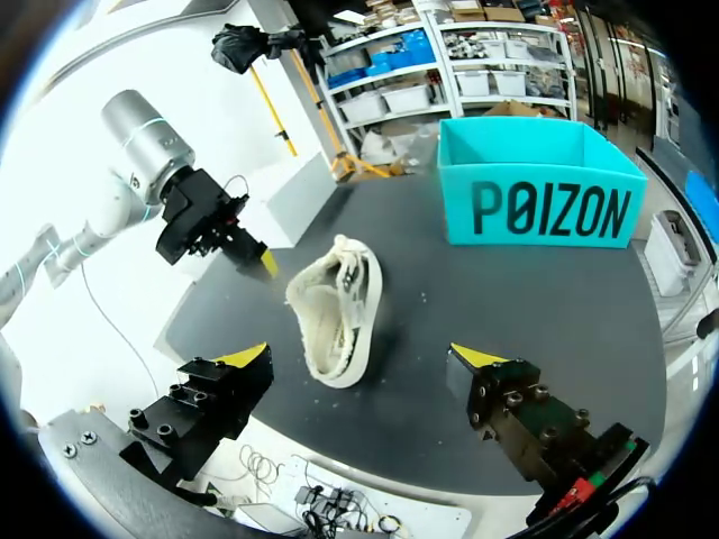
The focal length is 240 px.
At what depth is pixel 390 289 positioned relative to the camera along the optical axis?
0.39 m

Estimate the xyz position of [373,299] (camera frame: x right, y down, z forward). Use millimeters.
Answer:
(18, 48, 347)

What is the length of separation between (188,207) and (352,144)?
2561 millimetres

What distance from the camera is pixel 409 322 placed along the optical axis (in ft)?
1.10

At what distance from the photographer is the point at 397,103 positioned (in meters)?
1.78

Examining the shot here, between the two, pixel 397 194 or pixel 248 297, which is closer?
pixel 248 297

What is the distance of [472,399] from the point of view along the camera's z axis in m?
0.08

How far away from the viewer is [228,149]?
4.765 feet

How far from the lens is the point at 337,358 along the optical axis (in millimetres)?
303

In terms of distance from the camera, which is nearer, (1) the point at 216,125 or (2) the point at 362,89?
(1) the point at 216,125

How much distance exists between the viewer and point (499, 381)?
6.2 cm

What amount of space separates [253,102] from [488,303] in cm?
217.3

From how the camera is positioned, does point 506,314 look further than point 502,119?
No

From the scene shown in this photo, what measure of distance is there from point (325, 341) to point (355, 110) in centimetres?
234.4

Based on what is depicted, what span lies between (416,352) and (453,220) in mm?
219

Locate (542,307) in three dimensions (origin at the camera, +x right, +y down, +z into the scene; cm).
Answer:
(26.0, 5.9, 26.6)

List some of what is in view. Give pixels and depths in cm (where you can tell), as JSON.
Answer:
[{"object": "shoebox", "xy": [544, 208], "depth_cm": 28.0}, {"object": "shoe", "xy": [337, 297]}]

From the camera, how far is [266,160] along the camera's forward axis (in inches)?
69.15
